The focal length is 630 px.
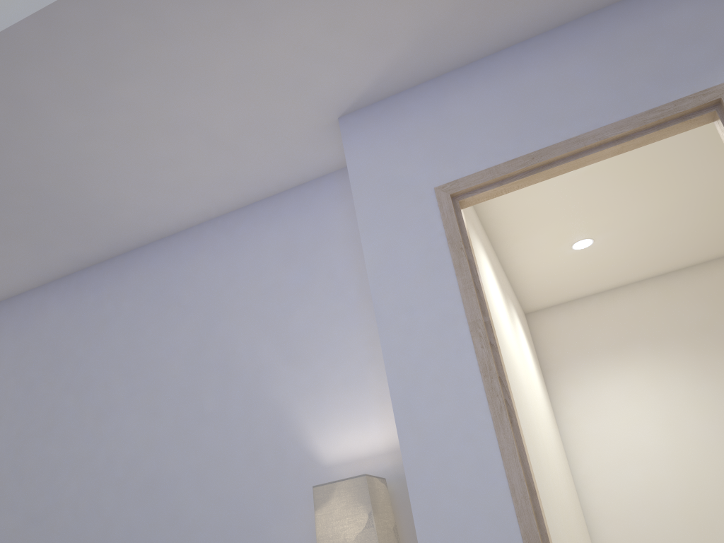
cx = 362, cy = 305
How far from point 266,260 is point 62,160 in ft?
2.84

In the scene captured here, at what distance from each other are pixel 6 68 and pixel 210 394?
1.36 metres

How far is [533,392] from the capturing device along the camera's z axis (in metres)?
3.24

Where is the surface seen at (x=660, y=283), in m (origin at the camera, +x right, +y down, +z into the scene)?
(2.12, -0.16, 4.45)

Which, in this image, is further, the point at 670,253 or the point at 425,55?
the point at 670,253

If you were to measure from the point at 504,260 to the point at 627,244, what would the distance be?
80cm

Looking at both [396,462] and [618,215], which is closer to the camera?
[396,462]

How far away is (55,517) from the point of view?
8.78 feet

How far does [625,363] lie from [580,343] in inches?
12.9

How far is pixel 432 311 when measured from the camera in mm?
1999

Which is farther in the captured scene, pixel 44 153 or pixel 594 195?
pixel 594 195

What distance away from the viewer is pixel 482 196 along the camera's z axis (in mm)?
2116

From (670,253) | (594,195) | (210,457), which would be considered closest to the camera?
(210,457)

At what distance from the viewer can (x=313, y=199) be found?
2.70 m

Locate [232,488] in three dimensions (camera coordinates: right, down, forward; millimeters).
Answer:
(-495, 705, 2403)

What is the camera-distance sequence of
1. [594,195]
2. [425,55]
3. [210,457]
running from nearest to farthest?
[425,55] < [210,457] < [594,195]

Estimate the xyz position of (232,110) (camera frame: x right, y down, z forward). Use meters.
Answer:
(-0.47, -0.71, 2.27)

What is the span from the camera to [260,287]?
2.66 metres

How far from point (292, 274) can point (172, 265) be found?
0.64m

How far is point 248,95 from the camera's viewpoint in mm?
2218

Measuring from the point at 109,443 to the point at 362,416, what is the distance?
117cm

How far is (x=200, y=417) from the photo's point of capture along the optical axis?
8.41ft

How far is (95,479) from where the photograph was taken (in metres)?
2.66
